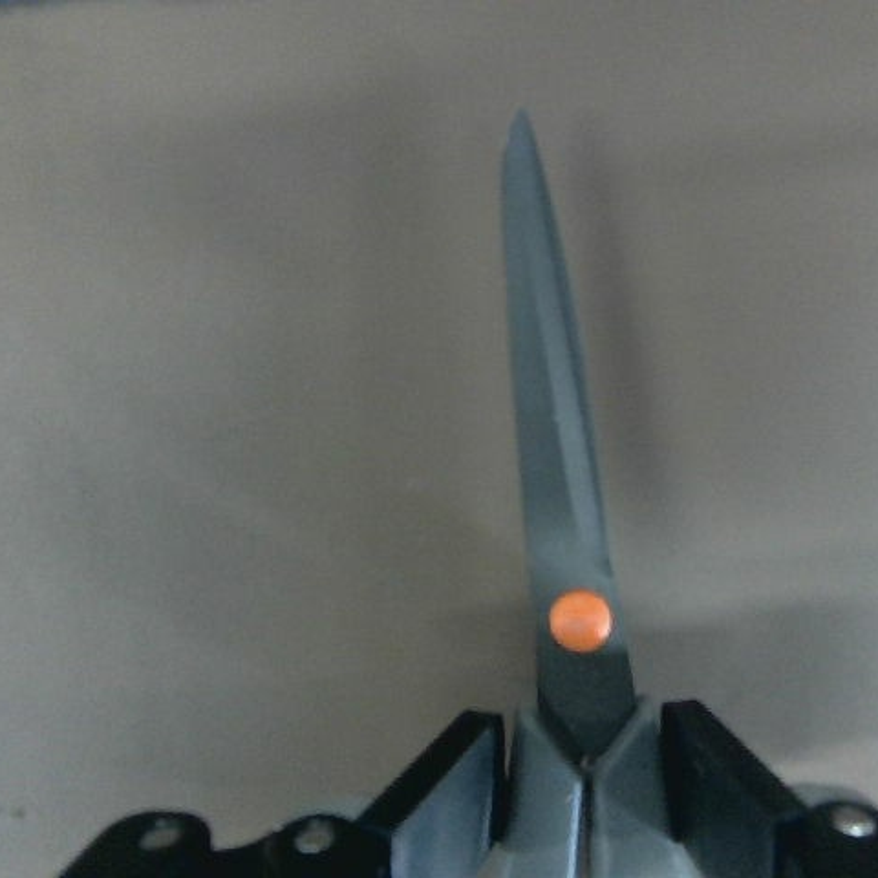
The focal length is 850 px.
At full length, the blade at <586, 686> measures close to 11 cm.
